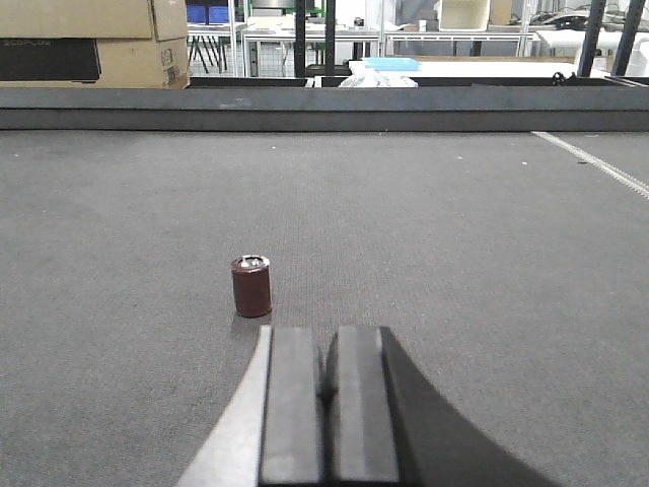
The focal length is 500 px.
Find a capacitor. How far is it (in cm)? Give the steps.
Pixel: (251, 285)
Edges: (249, 254), (253, 317)
Span in the image = √((253 − 249)² + (317 − 254)²) = 63 px
Actual span ≈ 5.0 cm
Distance from the camera = focal length × actual span / span in the image = 500 × 5.0 / 63 = 39.7 cm
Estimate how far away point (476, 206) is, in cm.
60.6
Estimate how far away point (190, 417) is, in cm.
30.3
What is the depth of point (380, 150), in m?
0.82
